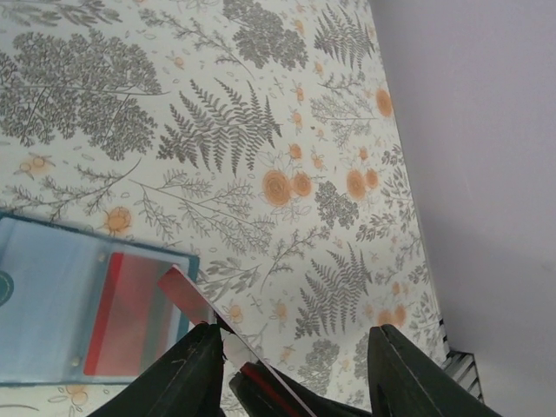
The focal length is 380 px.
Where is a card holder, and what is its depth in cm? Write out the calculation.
Pixel: (59, 314)
Opposite edges: (59, 227), (59, 383)
Size in pixels = 383 - 227 = 156 px
True size ≈ 10.4 cm
Distance from the camera = focal length × true size / size in pixels = 380 × 10.4 / 156 = 25.3 cm
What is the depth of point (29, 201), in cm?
25.5
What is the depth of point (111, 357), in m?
0.264
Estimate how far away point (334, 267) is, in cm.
45.9
